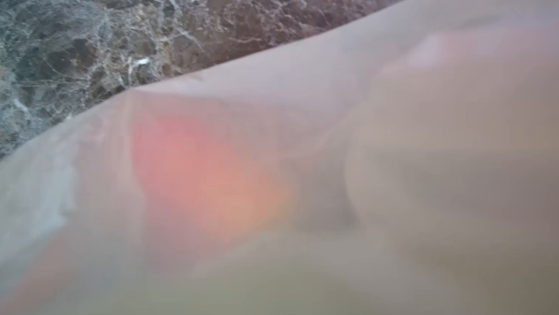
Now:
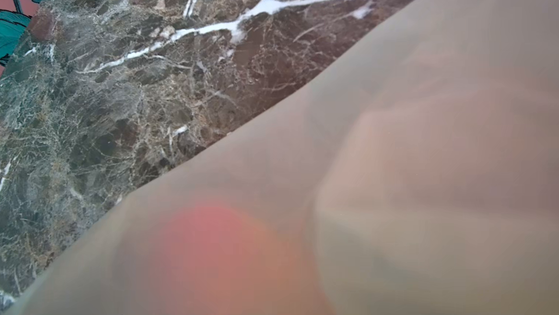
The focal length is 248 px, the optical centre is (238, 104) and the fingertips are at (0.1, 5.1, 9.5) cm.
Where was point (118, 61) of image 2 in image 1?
out of view
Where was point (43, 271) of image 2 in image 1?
out of view
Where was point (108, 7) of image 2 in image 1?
out of view
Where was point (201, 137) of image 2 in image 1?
[161, 72]
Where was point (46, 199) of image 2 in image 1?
out of view
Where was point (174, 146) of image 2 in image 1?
[132, 76]
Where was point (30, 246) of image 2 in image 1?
out of view
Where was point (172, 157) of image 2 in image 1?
[130, 86]
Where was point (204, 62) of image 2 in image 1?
out of view
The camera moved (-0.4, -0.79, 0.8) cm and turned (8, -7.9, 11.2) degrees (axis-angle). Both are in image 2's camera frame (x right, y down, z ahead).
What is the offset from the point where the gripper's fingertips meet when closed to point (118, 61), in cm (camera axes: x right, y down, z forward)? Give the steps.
Match in image 1: out of view, so can't triangulate
Depth by eye ≈ 21.8 cm
Right of the camera ≈ -10.6 cm
Down from the camera ≈ -3.5 cm
From the fingertips = (right, down, depth) - fingertips = (-10.6, -3.5, 21.8) - (0.1, 5.1, 9.5) = (-10.7, -8.6, 12.3) cm
Is that point where the fingertips would close? no
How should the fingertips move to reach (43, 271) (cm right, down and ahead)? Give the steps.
Match in image 1: out of view, so can't triangulate
Depth by eye ≈ 16.8 cm
Right of the camera ≈ -13.3 cm
Down from the camera ≈ 10.6 cm
From the fingertips = (right, down, depth) - fingertips = (-13.3, 10.6, 16.8) - (0.1, 5.1, 9.5) = (-13.4, 5.5, 7.3) cm
Is that point where the fingertips would close? no
